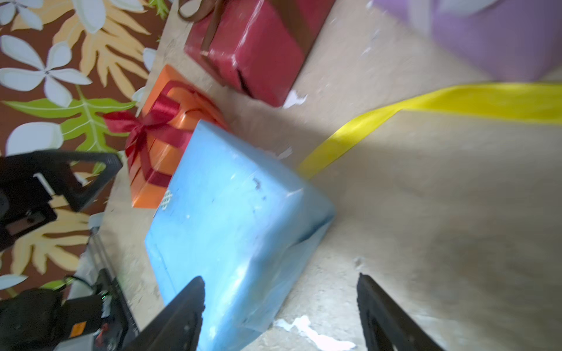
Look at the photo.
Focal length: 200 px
If the yellow ribbon seen at (508, 101) and the red ribbon seen at (121, 122) swapped places, which one would move leftward in the picture, the yellow ribbon seen at (508, 101) or the red ribbon seen at (121, 122)?
the yellow ribbon

Which would a tape measure from the camera show a bigger reading for, the yellow ribbon seen at (508, 101) or the red ribbon seen at (121, 122)?
the red ribbon

If they were matching objects, which would take up fewer pixels in this wrist-camera shot, the yellow ribbon seen at (508, 101) or the red ribbon seen at (121, 122)?
the red ribbon

From the camera's view, to which side is the gripper displaced from the red ribbon seen at (121, 122), right or left?
right

